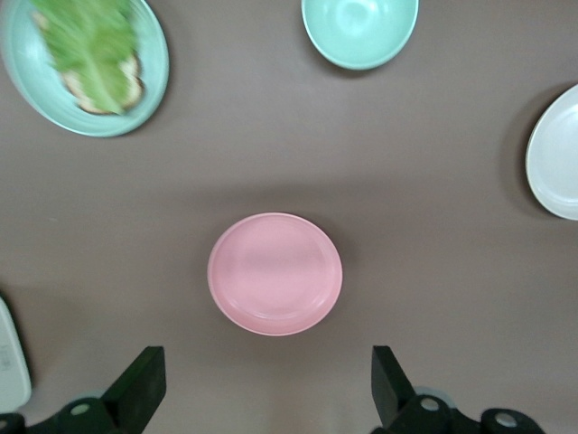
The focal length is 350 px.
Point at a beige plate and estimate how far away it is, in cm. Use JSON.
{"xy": [555, 153], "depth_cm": 48.5}
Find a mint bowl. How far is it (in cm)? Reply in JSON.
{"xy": [359, 31], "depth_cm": 44.6}
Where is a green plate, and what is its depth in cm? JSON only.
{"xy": [154, 63], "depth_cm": 45.4}
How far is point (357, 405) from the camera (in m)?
0.607
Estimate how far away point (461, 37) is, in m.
0.454
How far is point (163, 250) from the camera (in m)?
0.530
